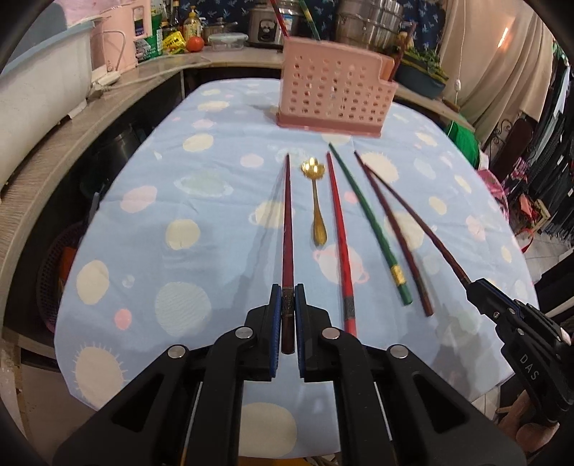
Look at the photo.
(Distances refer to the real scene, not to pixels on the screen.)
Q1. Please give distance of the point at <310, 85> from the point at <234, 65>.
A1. 40.8 cm

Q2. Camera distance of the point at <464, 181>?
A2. 31.9 cm

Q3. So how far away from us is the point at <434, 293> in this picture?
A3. 18.3 cm

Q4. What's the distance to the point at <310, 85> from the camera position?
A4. 26.8 cm

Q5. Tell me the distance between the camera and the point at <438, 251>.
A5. 21.4 cm

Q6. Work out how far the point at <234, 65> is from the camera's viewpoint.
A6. 49.7 cm

